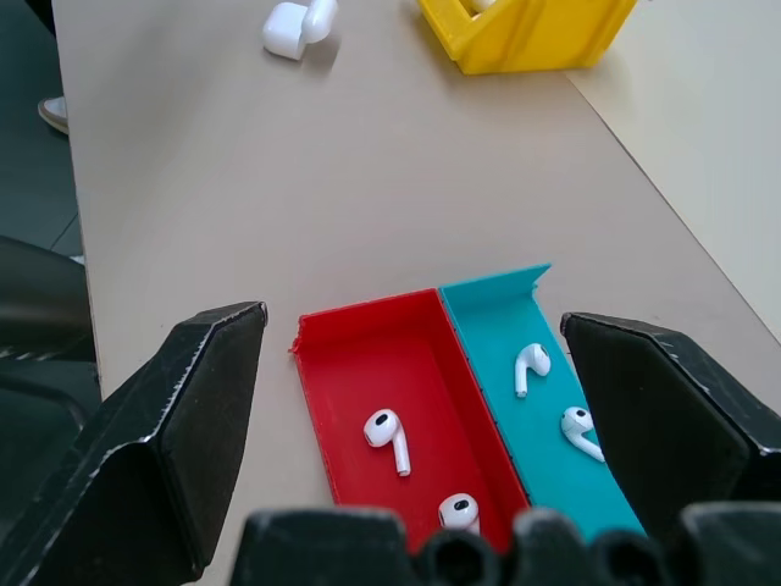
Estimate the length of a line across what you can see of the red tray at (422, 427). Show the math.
True size ≈ 7.8 cm
Opposite edges: (323, 456), (487, 409)
Apparent size = √((487 − 323)² + (456 − 409)²) = 171 px
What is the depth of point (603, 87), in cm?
41.8
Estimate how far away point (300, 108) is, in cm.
34.1
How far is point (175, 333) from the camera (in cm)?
7.3
